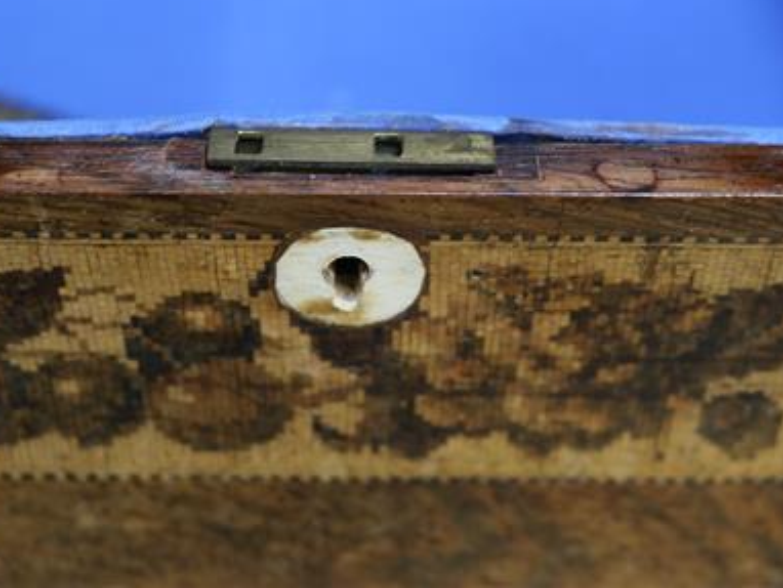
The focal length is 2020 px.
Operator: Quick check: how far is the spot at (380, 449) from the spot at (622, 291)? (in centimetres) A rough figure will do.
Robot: Close to 5 centimetres.
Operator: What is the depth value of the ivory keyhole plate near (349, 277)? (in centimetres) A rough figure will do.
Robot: Its depth is about 27 centimetres.
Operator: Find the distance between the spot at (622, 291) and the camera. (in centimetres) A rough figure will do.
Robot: 27 centimetres, roughly.
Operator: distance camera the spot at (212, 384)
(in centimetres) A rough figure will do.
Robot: Its depth is about 29 centimetres.
